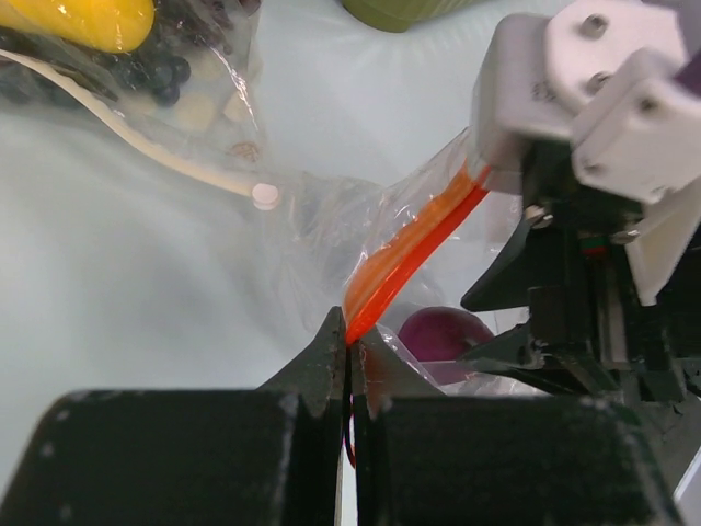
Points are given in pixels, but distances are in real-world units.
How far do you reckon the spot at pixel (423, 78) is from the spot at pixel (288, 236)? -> around 200 mm
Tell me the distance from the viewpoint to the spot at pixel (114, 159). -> around 294 mm
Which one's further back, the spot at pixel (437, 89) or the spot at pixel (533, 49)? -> the spot at pixel (437, 89)
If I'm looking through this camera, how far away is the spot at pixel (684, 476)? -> around 393 mm
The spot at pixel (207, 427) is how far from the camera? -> around 33 mm
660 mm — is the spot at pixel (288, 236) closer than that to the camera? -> yes
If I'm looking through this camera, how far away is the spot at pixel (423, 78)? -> around 395 mm
